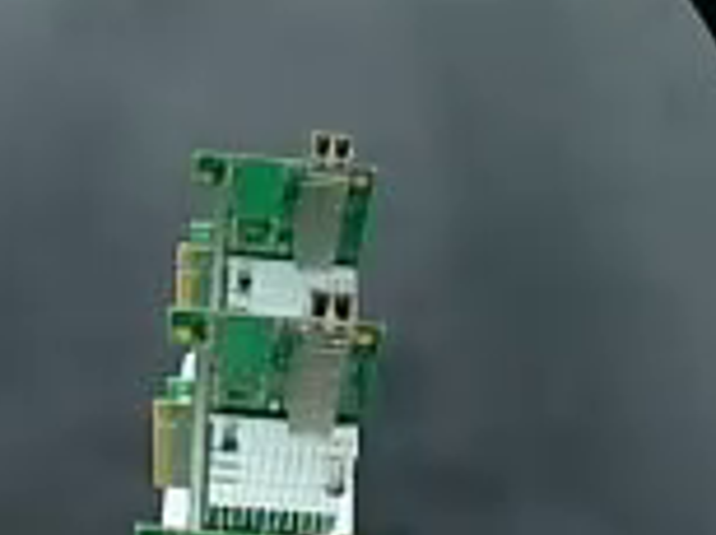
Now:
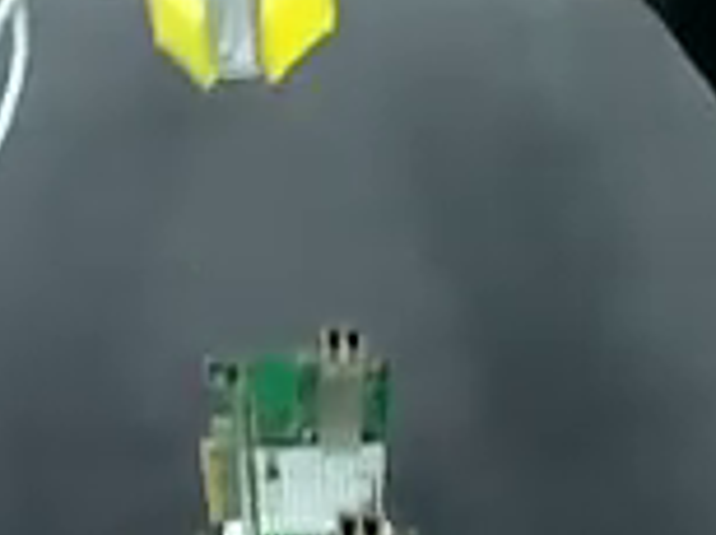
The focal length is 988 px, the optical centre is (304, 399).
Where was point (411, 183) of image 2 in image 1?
[409, 69]
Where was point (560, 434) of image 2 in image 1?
[530, 313]
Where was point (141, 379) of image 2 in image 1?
[123, 211]
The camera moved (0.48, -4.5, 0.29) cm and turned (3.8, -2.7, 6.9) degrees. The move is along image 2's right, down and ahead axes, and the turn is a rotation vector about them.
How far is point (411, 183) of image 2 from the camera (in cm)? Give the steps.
In image 1: (409, 69)
Lens distortion: too large to triangulate
Depth ≈ 64.6 cm
